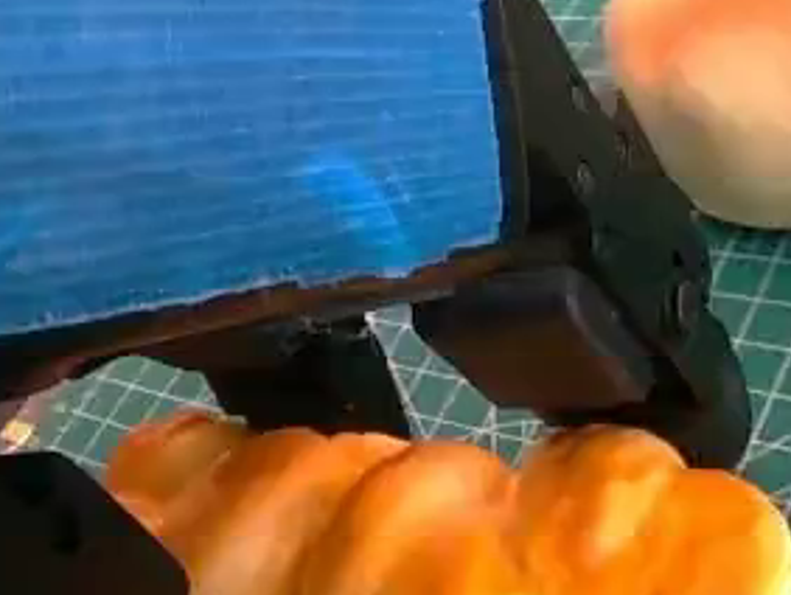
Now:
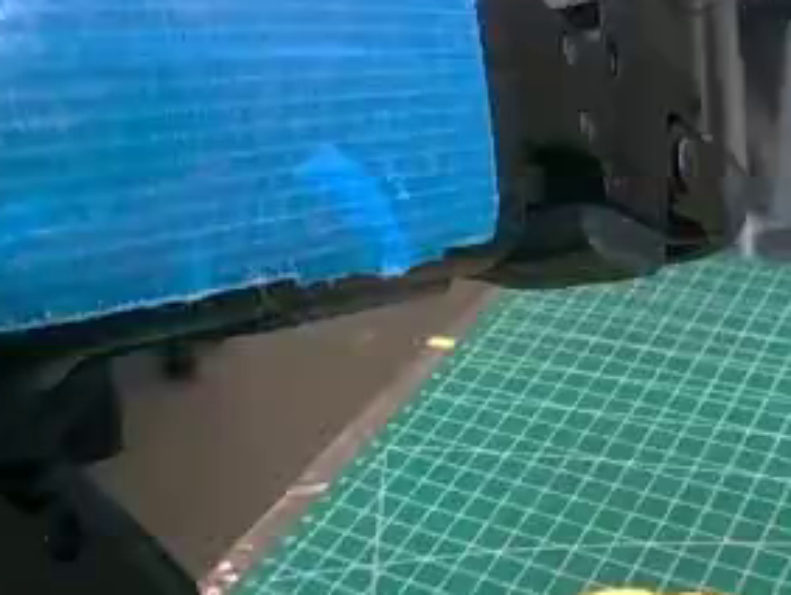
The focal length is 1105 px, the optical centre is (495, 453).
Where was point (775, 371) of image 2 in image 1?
out of view
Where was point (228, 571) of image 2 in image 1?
hidden
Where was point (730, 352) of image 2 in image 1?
out of view
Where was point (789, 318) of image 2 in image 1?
out of view
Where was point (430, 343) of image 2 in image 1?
out of view
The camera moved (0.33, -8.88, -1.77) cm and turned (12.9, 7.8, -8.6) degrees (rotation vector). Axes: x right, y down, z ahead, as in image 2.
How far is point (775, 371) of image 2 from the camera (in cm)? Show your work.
Match in image 1: out of view, so can't triangulate
Estimated depth ≈ 36.2 cm
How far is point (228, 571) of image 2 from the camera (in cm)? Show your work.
Match in image 1: hidden, so can't triangulate
Estimated depth ≈ 32.6 cm
